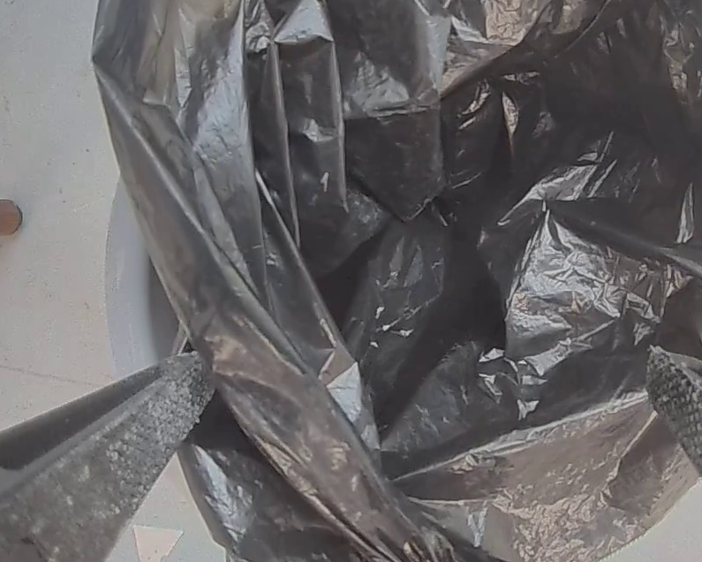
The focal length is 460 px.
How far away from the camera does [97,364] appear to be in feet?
1.197

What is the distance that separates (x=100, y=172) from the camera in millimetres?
327

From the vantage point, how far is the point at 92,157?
32.4cm

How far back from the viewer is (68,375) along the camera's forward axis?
36.6cm

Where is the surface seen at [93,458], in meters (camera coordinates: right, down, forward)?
(-0.040, 0.030, 0.070)

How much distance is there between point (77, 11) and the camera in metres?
0.292

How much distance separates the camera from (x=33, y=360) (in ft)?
1.183

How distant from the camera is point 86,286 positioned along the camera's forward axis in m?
0.348

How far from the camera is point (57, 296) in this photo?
1.144 feet

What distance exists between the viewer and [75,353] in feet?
1.186
